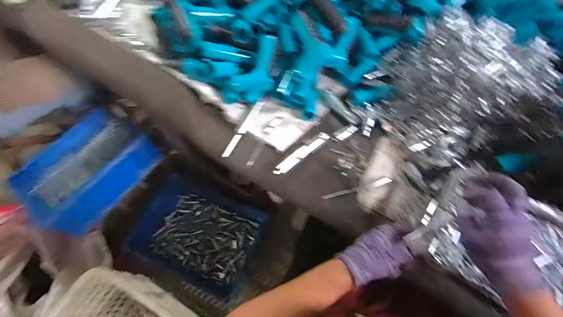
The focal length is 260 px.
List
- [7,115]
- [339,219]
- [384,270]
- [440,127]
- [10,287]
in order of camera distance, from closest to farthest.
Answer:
[384,270] → [339,219] → [440,127] → [10,287] → [7,115]

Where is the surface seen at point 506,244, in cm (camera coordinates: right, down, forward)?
(26.3, 10.0, 30.4)

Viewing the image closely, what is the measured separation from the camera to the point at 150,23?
61.6 centimetres

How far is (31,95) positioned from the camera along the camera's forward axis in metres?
0.836

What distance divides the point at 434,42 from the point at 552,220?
15.70 inches

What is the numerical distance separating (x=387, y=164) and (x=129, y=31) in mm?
673

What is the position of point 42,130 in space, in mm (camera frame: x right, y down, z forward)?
(-1042, -123, 1134)

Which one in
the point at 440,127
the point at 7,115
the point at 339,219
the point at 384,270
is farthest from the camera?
the point at 7,115

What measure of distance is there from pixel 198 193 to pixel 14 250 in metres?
0.564

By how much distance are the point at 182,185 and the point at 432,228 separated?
957 mm

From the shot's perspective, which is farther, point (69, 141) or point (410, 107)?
point (69, 141)

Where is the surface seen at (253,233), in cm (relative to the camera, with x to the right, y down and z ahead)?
(-10.7, 28.4, 98.3)

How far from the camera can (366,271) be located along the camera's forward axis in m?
0.356

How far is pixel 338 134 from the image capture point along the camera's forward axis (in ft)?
1.740

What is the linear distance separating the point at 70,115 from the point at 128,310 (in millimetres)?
911

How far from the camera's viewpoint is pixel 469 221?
32.8 cm

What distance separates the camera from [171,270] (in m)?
0.903

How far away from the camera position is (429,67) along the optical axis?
551 mm

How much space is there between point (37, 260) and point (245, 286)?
634 mm

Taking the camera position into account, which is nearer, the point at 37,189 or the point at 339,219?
the point at 339,219

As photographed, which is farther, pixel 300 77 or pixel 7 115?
pixel 7 115

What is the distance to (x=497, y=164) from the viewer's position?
1.617 feet

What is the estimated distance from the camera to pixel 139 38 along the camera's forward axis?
62.0 cm
